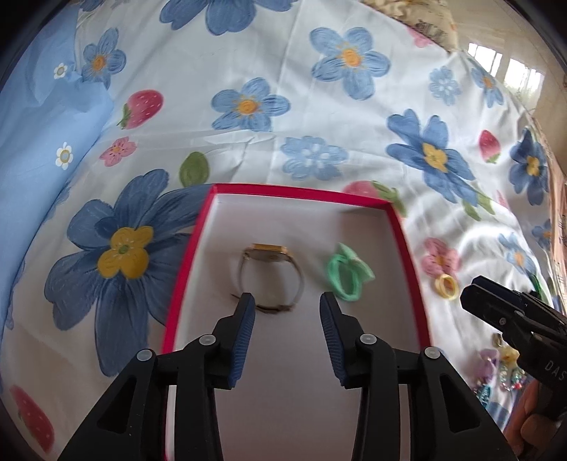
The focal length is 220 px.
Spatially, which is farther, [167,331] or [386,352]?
[167,331]

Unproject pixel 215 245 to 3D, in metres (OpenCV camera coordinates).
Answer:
(-0.072, 0.002, 0.211)

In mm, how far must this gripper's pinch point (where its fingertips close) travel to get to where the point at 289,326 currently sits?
57

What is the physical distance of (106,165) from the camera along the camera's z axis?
27.2 cm

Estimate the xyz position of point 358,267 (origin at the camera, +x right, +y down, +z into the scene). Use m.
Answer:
(0.067, 0.023, 0.197)

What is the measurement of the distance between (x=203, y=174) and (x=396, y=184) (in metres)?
0.308

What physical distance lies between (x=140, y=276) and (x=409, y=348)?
273mm

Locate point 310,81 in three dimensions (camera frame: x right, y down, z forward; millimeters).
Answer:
(44, -310, 334)

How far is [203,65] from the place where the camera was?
11.46 inches

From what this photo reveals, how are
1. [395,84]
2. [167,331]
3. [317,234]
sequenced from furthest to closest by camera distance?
1. [395,84]
2. [317,234]
3. [167,331]

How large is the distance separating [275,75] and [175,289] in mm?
398

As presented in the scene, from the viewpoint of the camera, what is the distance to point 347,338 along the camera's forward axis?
79mm

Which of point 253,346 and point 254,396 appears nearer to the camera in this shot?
point 254,396

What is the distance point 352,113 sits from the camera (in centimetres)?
37.8

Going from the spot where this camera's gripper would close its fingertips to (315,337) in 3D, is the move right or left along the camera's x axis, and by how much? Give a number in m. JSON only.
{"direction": "right", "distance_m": 0.024}

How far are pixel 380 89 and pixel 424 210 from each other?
276 millimetres

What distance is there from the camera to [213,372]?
0.064 m

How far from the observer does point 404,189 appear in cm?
32.2

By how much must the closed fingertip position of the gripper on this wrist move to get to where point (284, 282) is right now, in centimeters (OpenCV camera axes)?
(-0.2, 0.1, 6.7)

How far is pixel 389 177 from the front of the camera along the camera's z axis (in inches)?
13.12

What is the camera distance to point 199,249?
198 millimetres

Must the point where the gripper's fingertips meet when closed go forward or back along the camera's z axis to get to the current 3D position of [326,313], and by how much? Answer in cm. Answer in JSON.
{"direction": "back", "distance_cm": 2.8}

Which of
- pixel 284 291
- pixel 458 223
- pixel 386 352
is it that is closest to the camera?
pixel 386 352

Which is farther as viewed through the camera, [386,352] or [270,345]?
[270,345]

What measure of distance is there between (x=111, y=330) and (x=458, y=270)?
1.441ft

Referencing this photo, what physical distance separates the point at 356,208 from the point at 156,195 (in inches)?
10.38

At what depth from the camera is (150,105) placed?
32.7 cm
